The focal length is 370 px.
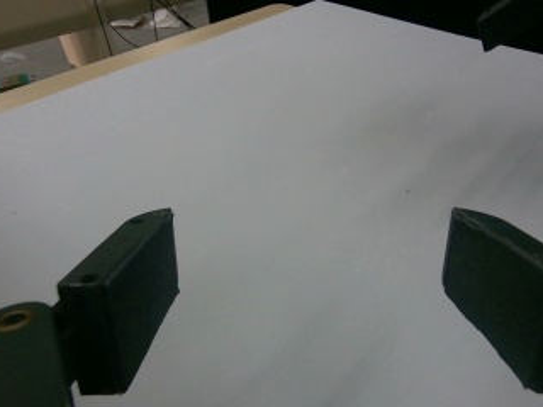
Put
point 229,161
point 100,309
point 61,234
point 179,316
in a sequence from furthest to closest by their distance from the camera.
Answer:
1. point 229,161
2. point 61,234
3. point 179,316
4. point 100,309

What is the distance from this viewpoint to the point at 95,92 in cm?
40.4

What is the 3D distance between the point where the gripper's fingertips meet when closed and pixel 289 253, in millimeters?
130

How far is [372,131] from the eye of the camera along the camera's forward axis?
0.345 meters

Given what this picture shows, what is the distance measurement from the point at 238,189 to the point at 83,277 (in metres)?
0.221

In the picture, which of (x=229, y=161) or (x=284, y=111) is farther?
(x=284, y=111)

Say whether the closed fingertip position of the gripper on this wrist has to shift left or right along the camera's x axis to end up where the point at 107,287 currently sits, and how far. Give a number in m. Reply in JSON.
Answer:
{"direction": "left", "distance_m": 0.041}

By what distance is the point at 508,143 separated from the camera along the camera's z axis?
1.079ft

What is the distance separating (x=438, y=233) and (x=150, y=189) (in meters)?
0.215

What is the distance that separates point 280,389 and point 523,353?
0.133 m

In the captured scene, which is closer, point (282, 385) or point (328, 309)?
point (282, 385)

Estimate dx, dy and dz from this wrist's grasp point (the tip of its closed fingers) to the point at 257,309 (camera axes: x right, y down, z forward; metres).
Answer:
(-0.021, 0.053, 0.098)

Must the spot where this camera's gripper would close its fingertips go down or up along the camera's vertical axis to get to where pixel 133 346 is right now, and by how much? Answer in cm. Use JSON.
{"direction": "down", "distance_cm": 2.1}

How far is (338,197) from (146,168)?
0.158 m

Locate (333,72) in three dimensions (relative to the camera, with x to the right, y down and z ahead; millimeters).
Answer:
(74, -157, 437)

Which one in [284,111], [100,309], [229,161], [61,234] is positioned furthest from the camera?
[284,111]

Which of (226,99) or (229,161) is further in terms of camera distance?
(226,99)

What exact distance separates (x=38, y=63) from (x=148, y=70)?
204.1 cm

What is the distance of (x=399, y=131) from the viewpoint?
344 millimetres

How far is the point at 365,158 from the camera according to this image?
315 millimetres

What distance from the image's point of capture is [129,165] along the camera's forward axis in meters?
0.309

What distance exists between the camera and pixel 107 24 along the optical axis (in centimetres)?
160.9

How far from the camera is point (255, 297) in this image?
0.712ft

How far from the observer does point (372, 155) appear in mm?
317

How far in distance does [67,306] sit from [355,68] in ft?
1.452

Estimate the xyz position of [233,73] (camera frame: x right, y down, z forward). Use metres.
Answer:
(-0.045, -0.153, 0.434)

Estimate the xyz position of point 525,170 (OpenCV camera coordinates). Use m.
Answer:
(0.213, -0.028, 0.301)
